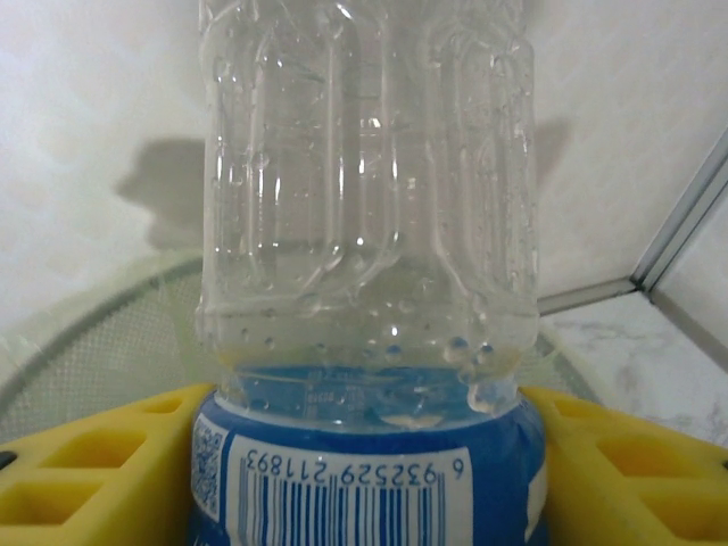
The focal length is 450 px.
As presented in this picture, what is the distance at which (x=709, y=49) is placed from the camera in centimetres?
45.1

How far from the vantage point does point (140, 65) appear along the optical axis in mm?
284

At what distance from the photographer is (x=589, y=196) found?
545mm

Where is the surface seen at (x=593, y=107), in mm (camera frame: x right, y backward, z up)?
(233, -447, 166)

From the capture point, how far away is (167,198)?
0.35 m

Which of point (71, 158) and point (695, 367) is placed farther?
point (695, 367)

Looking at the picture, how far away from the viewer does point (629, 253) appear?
680 millimetres

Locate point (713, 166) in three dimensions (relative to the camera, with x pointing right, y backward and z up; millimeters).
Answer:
(462, -580, 138)

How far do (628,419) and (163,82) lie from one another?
321 millimetres

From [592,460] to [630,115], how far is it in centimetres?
52.1

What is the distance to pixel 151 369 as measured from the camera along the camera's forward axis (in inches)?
8.52

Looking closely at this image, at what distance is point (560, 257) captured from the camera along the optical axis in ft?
2.01

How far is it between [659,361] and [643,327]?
0.06 m

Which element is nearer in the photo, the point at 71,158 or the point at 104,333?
the point at 104,333

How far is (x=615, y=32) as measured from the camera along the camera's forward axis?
39.4cm

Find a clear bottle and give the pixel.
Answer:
(364, 205)

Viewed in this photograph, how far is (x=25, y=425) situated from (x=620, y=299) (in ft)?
2.35

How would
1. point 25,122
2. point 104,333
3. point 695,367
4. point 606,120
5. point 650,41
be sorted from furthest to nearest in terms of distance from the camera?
point 695,367 > point 606,120 > point 650,41 > point 25,122 > point 104,333
